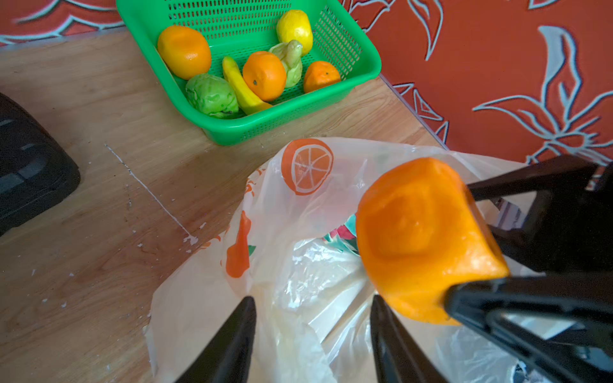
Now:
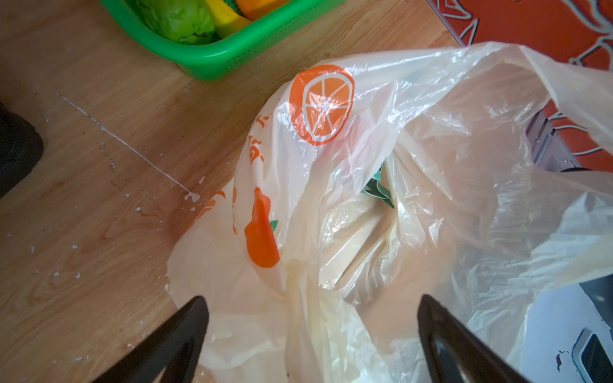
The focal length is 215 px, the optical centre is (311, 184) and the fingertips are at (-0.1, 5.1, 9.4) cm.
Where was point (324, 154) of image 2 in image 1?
[303, 203]
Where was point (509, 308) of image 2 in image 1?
[494, 373]
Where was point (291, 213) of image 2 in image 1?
[268, 242]
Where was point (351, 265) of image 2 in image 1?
[334, 328]
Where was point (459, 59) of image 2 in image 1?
[412, 152]
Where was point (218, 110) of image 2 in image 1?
[228, 169]
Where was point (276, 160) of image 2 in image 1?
[264, 196]
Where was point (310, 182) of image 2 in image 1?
[289, 221]
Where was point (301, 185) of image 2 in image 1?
[280, 222]
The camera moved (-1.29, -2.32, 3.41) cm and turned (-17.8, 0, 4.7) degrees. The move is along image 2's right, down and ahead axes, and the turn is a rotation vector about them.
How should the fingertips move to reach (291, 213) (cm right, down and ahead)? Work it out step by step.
In image 1: (268, 242)
Lens distortion: small, but non-square pixels can throw off triangulation
Depth by eye: about 14.0 cm
Right of the camera = (x - centre x) * depth / focal length = (291 - 311) * 14.0 / 215 = -1.3 cm
Down from the camera = (y - centre y) * depth / focal length = (213 - 184) * 14.0 / 215 = 1.9 cm
Offset = (right, down, depth) - fingertips = (-1.3, 1.9, 14.0) - (-0.1, 5.1, 9.4) = (-1.2, -3.2, 4.6) cm
If I closed now, would that point be between the fingertips? no
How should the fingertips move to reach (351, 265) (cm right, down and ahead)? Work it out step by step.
In image 1: (334, 328)
Lens distortion: small, but non-square pixels can throw off triangulation
Depth by eye: about 30.3 cm
Right of the camera: about 5.6 cm
Down from the camera: about 10.6 cm
Offset = (right, down, depth) - fingertips = (5.6, 10.6, 30.3) - (-0.1, 5.1, 9.4) = (5.7, 5.5, 20.9) cm
If I closed now, would that point be between the fingertips? no
